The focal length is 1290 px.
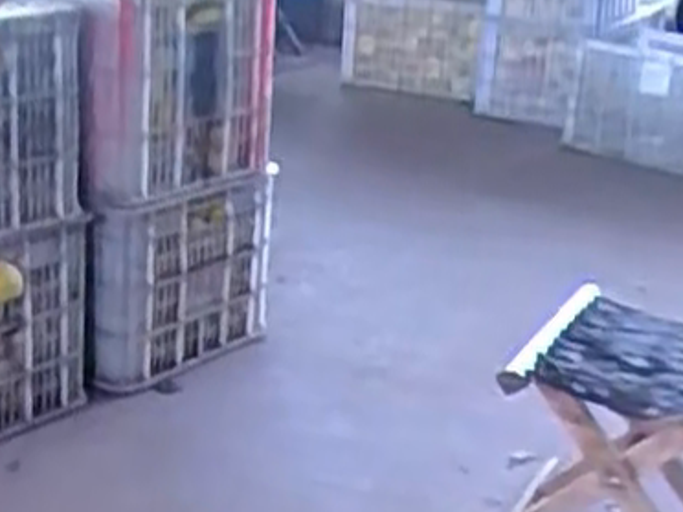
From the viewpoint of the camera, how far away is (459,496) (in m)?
1.59

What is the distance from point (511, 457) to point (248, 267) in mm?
458

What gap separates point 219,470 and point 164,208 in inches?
13.80

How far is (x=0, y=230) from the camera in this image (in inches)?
56.39

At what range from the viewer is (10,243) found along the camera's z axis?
4.752ft

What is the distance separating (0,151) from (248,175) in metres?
0.40

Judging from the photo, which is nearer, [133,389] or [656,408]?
[656,408]

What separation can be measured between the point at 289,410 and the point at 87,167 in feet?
1.34

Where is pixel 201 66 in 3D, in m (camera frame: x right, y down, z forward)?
(-0.177, -0.239, 1.620)

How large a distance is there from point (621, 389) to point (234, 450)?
0.46m

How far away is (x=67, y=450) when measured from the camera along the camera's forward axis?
4.934 feet

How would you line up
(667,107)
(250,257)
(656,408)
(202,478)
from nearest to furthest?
(656,408)
(202,478)
(250,257)
(667,107)

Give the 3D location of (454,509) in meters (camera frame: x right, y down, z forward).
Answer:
(0.130, 0.293, 1.501)

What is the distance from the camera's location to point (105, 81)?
5.021 feet

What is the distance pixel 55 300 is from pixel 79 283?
0.06 m

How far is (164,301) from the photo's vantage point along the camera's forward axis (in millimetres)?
1708

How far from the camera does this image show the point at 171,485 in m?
1.46

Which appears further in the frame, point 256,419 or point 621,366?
point 256,419

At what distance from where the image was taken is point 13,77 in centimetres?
140.0

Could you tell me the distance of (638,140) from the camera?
9.480ft

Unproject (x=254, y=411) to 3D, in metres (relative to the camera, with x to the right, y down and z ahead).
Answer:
(-0.112, 0.200, 1.646)

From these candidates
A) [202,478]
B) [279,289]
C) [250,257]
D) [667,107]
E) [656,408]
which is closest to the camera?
[656,408]
